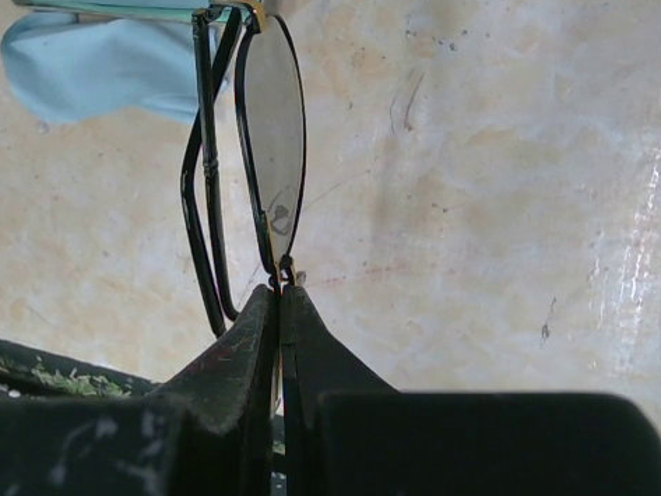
What's the depth to the spot at (x=526, y=470)?
~1.3 inches.

Tell me: the spot at (x=77, y=44) or the spot at (x=622, y=143), which is nearer the camera?
The spot at (x=622, y=143).

The spot at (x=373, y=309) or the spot at (x=280, y=171): which one is nearer the camera?
The spot at (x=280, y=171).

quick q: the spot at (x=658, y=419) under 5.5 inches from the cam?
No.

Can you tell how far the spot at (x=158, y=64) is from the camera?
~11.4 inches.

Estimate the distance that separates the spot at (x=158, y=64) and the spot at (x=373, y=309).
~6.9 inches.

Between the spot at (x=280, y=171) and the spot at (x=658, y=419), what's the distance?
~9.3 inches.

